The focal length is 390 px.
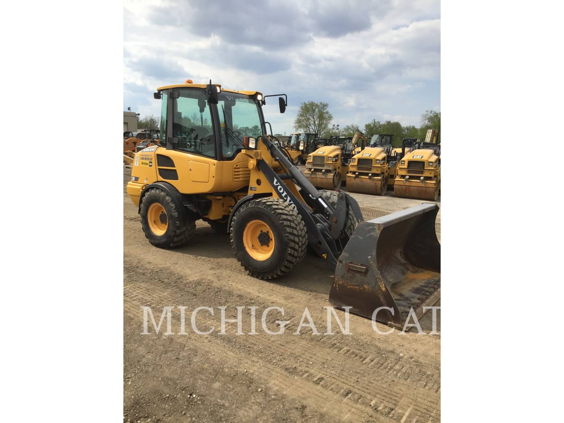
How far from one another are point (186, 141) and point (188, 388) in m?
3.86

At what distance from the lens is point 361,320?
3711 mm

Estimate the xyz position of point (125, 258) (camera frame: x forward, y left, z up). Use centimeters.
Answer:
(545, 220, -67)

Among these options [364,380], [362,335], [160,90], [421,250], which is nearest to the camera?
[364,380]

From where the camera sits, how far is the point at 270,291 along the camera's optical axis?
4.41 m

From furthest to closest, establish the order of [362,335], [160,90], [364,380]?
[160,90] → [362,335] → [364,380]

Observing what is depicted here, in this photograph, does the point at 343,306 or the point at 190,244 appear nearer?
the point at 343,306

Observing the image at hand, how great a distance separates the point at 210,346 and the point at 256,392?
28.6 inches

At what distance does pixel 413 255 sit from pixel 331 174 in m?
9.59

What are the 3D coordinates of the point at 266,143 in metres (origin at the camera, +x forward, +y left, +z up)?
(5.39, 0.22, 0.95)

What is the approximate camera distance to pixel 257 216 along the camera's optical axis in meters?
4.68

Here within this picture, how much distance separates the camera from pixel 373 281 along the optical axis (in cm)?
364

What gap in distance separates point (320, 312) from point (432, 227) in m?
2.11

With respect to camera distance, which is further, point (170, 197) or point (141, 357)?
point (170, 197)

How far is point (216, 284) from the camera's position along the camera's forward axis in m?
4.59

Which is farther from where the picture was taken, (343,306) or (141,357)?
(343,306)

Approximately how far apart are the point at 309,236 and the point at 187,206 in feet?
6.72

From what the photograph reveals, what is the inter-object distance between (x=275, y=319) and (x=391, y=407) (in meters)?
1.44

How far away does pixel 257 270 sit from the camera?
470 centimetres

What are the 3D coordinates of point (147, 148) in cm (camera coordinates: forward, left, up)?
(637, 223, 104)

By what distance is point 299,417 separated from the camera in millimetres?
2457

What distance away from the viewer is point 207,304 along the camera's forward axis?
4.04 m

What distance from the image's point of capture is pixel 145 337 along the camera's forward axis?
338cm
